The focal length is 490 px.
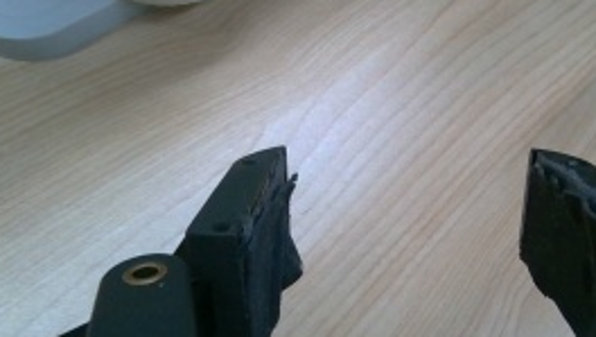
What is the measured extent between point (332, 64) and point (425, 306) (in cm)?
10.9

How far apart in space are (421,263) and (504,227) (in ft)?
0.143

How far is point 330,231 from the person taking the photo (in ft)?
0.601

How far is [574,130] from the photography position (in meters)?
0.228

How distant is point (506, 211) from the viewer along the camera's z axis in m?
0.201

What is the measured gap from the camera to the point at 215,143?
19.0cm

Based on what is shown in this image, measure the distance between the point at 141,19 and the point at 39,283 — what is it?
0.108 metres

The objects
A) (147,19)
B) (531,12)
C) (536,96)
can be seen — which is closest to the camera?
(147,19)

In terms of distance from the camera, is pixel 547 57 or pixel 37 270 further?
pixel 547 57

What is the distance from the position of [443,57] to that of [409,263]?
106 mm

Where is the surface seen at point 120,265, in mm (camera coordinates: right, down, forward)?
(-26, 14, 75)

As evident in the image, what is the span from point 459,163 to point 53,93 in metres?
0.160

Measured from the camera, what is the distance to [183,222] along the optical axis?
0.175 metres

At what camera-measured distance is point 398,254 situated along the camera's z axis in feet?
0.604

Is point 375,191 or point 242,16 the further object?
point 242,16

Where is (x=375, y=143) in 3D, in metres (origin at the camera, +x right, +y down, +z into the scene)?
(0.033, -0.010, 0.203)

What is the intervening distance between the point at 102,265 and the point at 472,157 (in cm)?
15.1

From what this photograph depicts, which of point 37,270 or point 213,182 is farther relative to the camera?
point 213,182

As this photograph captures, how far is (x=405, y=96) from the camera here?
21.7 centimetres

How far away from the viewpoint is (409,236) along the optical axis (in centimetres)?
18.8

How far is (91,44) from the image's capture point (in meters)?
0.198

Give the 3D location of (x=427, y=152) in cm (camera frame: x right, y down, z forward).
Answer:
(5.6, -0.7, 20.6)

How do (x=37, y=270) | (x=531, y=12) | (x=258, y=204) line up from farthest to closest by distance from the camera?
(x=531, y=12) > (x=37, y=270) > (x=258, y=204)
